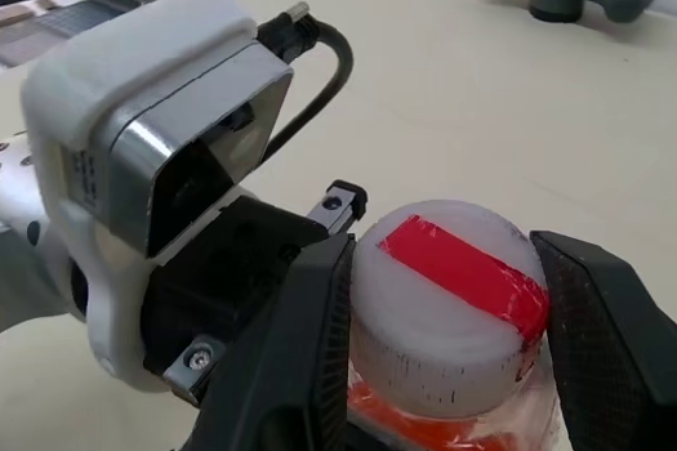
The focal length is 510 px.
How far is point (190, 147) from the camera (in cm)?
9.8
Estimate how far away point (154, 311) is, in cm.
13.6
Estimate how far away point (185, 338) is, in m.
0.133
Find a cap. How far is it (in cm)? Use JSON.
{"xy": [440, 302], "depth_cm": 8.9}
